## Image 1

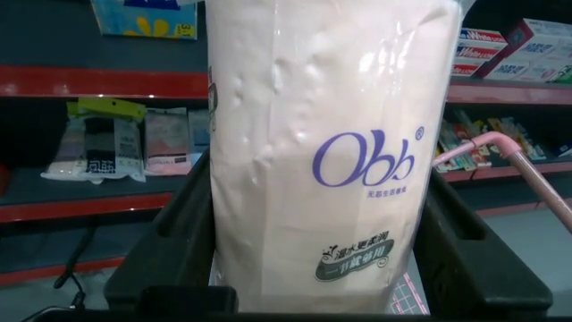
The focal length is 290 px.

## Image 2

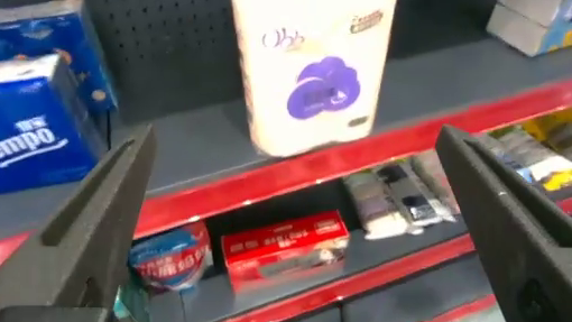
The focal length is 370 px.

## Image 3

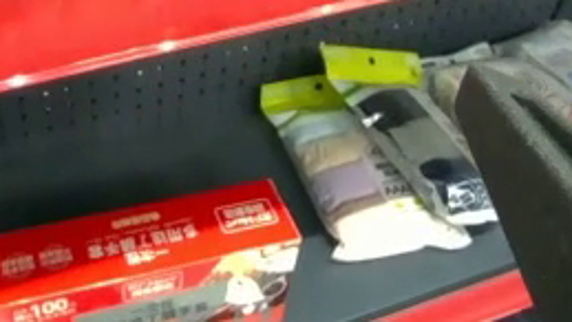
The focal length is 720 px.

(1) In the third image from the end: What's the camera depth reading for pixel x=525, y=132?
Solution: 133.2 cm
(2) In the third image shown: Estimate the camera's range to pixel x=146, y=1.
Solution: 28.1 cm
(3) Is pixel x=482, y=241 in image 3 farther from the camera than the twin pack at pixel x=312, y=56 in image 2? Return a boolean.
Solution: true
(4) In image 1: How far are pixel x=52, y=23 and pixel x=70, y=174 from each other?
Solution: 40.0 cm
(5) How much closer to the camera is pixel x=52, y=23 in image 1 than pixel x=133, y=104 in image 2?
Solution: 10.6 cm
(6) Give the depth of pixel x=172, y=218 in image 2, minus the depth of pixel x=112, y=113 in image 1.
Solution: -34.9 cm
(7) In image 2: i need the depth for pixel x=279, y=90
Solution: 37.4 cm
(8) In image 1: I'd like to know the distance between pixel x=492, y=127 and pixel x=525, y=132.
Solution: 22.6 cm
